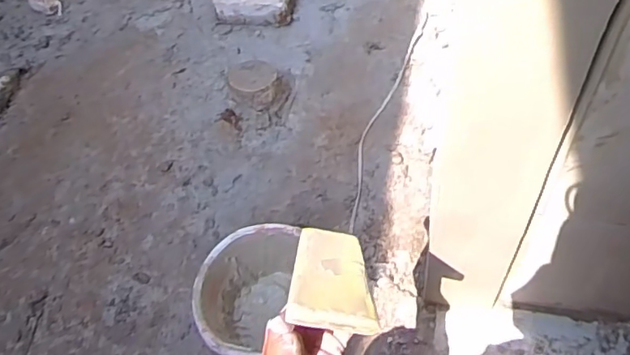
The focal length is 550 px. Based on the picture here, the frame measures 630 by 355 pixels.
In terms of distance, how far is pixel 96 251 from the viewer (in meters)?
1.168

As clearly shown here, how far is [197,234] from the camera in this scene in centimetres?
117.1

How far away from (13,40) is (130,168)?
0.600m

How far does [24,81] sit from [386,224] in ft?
3.414

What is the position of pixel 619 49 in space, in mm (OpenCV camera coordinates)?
(259, -109, 468)

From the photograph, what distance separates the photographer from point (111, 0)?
5.266 feet

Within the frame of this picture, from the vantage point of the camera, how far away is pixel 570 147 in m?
0.582

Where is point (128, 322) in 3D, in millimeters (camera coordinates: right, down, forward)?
(-362, 282, 1083)

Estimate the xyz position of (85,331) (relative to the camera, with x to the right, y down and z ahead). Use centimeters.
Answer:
(-44.3, 29.6, 107.7)

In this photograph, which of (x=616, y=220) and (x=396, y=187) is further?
(x=396, y=187)

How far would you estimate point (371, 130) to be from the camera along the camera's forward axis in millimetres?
1256

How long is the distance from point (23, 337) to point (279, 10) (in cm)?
95.3

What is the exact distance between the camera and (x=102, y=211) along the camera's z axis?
1.214 meters

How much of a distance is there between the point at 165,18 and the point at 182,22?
0.062 metres

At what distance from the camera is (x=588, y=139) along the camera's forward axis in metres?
0.569

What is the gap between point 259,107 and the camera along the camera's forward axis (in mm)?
1266

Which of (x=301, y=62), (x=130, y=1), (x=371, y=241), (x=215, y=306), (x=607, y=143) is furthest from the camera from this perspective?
(x=130, y=1)

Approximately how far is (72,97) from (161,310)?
679 mm

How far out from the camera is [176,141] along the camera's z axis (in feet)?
4.318

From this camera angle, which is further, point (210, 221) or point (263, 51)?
point (263, 51)

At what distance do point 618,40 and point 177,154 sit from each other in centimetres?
101.7

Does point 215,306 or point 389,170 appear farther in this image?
point 389,170

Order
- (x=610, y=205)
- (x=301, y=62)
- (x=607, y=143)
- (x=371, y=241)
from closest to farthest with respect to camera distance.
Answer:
(x=607, y=143) < (x=610, y=205) < (x=371, y=241) < (x=301, y=62)
